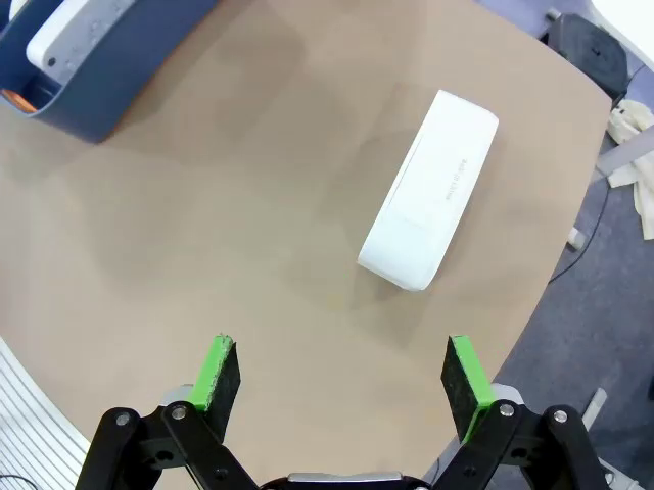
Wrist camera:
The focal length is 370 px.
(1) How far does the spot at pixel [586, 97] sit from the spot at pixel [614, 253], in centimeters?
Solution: 115.9
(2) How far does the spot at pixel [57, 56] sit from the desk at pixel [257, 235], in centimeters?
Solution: 28.7
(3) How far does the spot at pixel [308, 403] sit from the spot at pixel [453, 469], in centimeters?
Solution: 22.3
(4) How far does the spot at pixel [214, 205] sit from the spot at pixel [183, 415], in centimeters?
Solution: 23.6
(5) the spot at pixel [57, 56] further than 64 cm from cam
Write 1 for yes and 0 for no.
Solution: 0
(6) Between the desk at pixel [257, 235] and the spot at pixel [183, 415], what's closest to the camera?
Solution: spot at pixel [183, 415]
